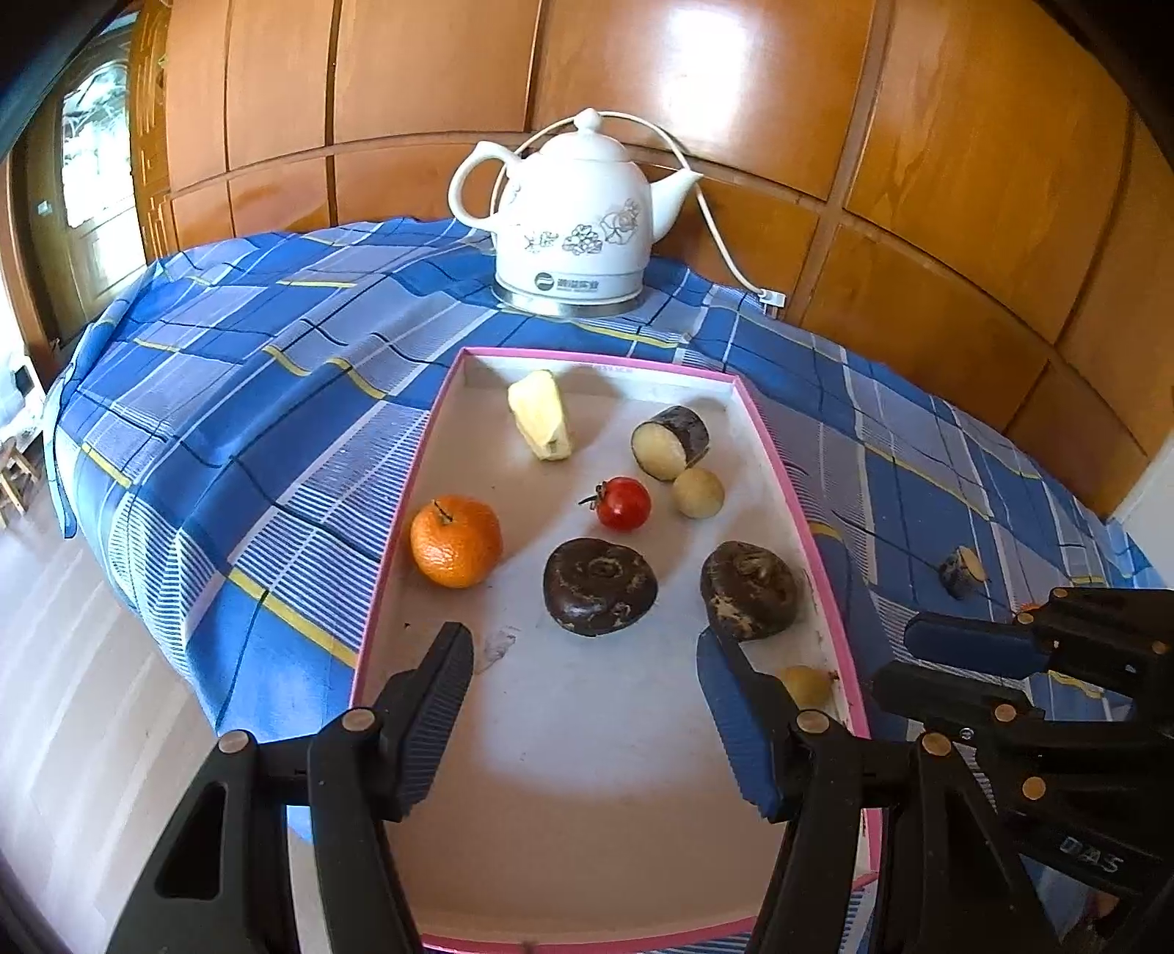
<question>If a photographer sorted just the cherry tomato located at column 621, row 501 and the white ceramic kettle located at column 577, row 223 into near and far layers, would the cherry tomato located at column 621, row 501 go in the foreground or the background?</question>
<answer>The foreground</answer>
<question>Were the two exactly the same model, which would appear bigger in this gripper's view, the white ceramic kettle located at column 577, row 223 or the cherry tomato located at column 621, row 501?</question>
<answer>The cherry tomato</answer>
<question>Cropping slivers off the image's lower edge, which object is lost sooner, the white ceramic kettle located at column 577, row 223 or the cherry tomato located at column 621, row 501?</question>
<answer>The cherry tomato</answer>
